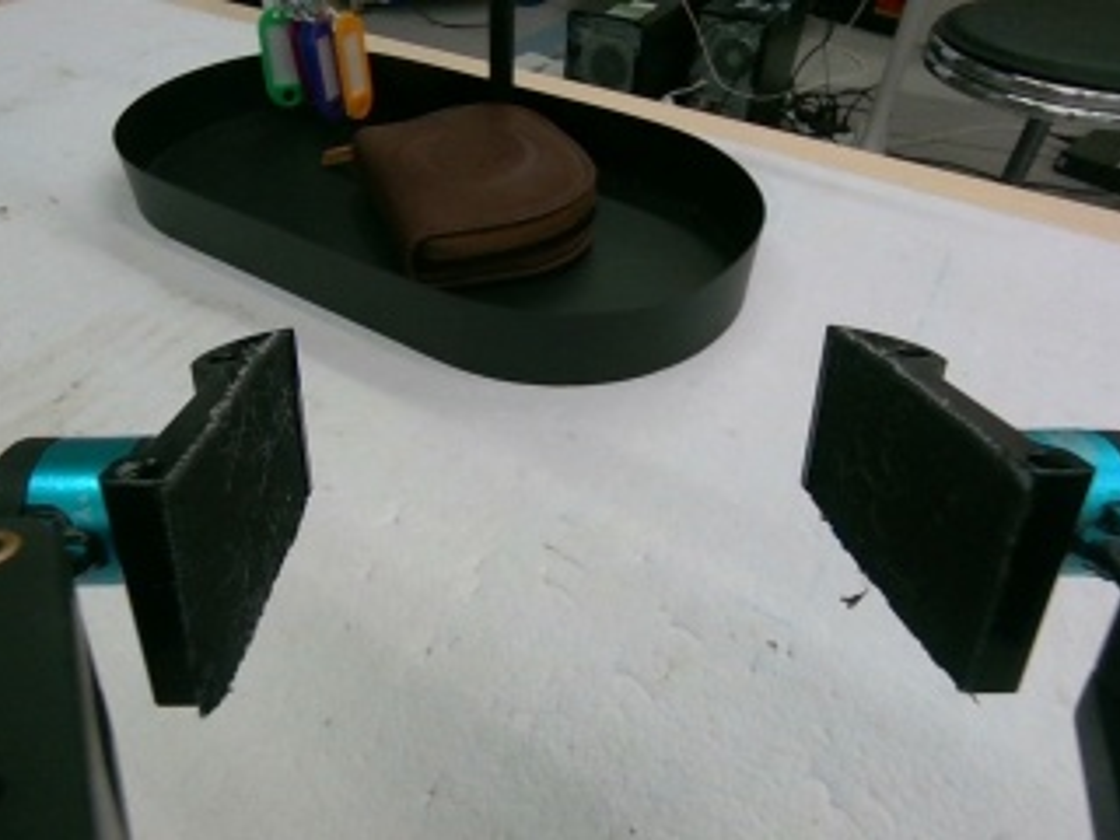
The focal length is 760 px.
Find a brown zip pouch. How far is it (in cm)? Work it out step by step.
Position in the image: (477, 176)
Endpoints: (381, 209), (591, 174)
Span in pixels = √((591 - 381)² + (209 - 174)²) = 213 px
Real span ≈ 8.4 cm
Depth = focal length × real span / span in pixels = 760 × 8.4 / 213 = 30.0 cm
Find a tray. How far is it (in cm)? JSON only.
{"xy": [603, 323], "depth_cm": 23.5}
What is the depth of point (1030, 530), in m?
0.073
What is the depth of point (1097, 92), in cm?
76.8
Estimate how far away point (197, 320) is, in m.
0.282
